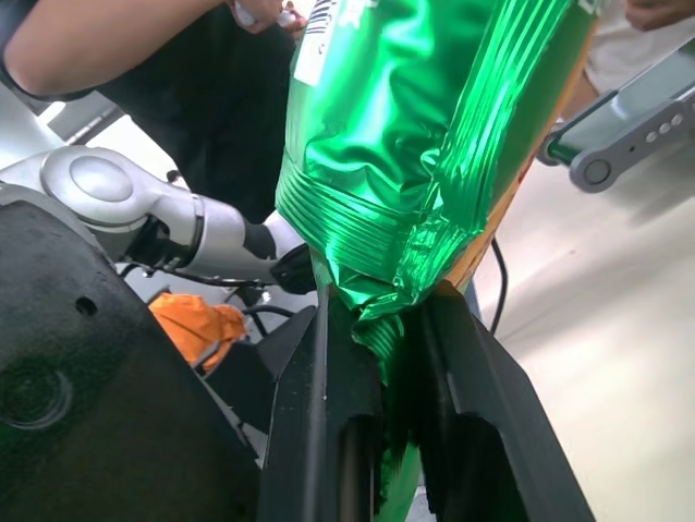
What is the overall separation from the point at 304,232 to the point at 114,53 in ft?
1.716

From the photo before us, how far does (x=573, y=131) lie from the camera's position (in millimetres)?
422

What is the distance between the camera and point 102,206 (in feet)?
0.888

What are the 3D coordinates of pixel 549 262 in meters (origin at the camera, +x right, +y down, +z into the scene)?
(0.188, 0.001, 0.400)

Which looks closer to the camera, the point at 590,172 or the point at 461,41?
the point at 461,41

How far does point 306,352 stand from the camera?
6.5 centimetres

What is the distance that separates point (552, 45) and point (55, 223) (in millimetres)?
262

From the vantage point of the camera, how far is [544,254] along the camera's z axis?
1.352ft

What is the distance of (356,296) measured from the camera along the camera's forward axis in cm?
6.8

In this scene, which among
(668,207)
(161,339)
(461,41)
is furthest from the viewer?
(668,207)

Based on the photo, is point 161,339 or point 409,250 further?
point 161,339

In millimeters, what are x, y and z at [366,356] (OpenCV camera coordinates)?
(3, 14, 63)

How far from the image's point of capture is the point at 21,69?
463 millimetres

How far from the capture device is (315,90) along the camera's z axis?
0.072m

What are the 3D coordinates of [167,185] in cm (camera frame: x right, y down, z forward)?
(-13.6, -5.7, 32.1)

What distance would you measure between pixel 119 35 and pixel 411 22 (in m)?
0.516

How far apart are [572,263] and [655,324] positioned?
0.337 feet

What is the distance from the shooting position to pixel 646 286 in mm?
312

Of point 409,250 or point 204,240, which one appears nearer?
point 409,250

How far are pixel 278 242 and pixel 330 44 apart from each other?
1.039ft

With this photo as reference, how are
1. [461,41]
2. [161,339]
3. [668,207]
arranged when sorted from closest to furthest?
[461,41], [161,339], [668,207]

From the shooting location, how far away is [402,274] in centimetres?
6.8
